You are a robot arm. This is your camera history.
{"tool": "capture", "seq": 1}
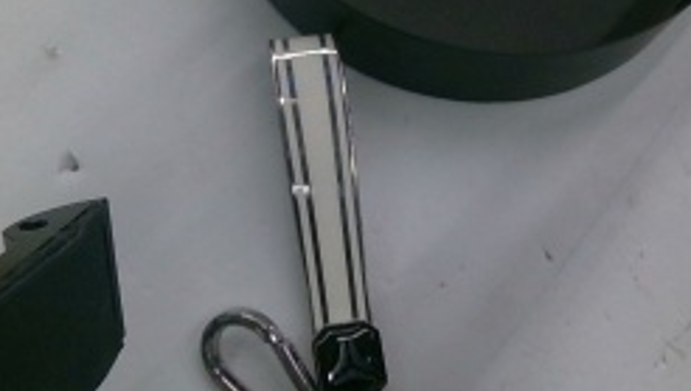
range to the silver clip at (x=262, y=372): 5.8 inches
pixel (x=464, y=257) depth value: 6.2 inches
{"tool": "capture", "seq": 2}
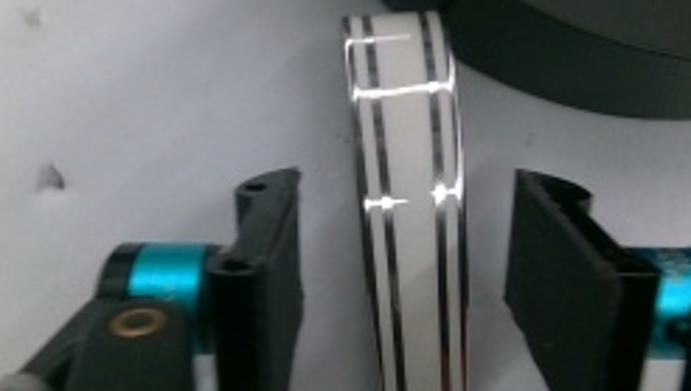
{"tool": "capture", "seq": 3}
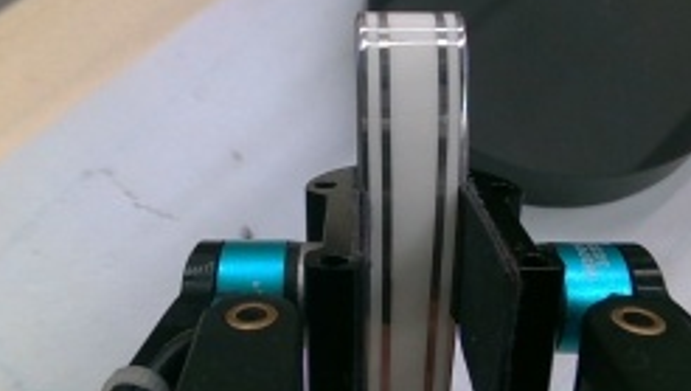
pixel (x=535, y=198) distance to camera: 8.7 inches
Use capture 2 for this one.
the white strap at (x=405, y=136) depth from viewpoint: 3.8 inches
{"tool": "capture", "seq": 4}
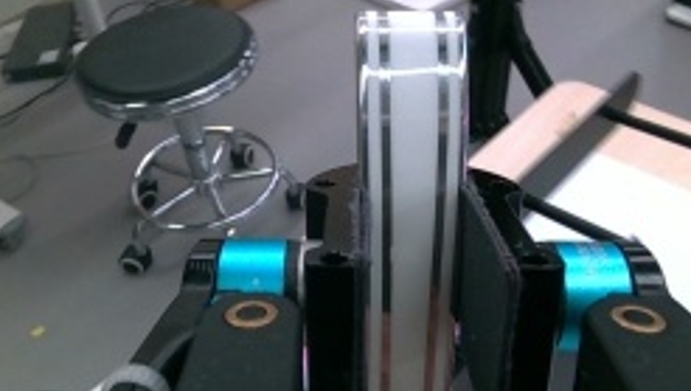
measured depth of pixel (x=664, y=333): 2.7 inches
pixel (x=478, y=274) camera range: 3.4 inches
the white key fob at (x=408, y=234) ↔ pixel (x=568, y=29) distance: 81.2 inches
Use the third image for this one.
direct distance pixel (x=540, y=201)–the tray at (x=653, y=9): 4.3 inches
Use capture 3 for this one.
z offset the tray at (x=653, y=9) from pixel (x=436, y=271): 6.5 inches
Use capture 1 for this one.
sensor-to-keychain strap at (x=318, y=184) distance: 6.0 inches
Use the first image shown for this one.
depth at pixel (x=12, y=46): 6.5 inches
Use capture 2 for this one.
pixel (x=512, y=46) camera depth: 4.0 inches
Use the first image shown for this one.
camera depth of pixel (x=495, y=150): 6.6 inches
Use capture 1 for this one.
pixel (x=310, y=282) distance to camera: 5.8 inches
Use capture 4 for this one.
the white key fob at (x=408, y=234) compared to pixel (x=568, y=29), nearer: The white key fob at (x=408, y=234)
